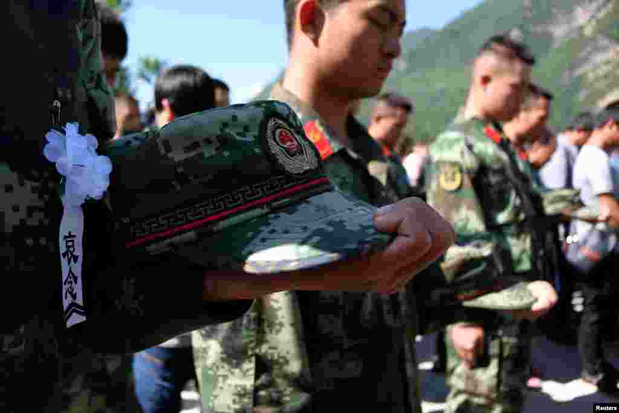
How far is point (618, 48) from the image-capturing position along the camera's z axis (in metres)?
7.72

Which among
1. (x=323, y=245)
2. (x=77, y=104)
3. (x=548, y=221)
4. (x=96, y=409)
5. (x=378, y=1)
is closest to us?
(x=323, y=245)

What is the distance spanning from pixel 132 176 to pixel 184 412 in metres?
3.45

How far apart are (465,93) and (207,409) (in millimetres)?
58519

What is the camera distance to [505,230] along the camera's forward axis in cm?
262

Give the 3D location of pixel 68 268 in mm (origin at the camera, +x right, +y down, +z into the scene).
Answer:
(-278, 72, 621)

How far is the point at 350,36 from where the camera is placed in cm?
142

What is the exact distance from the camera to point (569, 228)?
16.1 ft

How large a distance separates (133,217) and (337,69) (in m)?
0.95

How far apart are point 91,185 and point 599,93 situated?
84.5 feet

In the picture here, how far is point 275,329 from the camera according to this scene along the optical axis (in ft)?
4.17

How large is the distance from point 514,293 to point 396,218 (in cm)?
120

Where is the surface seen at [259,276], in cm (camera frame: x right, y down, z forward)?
(-6, 8, 60)

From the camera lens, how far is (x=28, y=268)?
2.09 ft

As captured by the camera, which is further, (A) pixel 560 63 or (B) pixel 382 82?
(A) pixel 560 63

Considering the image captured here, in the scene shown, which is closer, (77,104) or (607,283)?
(77,104)

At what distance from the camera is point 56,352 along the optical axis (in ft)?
2.23

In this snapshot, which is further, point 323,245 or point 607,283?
point 607,283

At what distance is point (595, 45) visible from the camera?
34625mm

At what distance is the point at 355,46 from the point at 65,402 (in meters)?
1.06

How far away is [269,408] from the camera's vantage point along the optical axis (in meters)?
1.27

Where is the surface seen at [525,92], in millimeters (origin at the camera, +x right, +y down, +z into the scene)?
(1224, -643, 3051)

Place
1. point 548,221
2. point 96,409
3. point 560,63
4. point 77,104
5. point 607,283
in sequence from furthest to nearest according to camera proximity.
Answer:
1. point 560,63
2. point 607,283
3. point 548,221
4. point 96,409
5. point 77,104
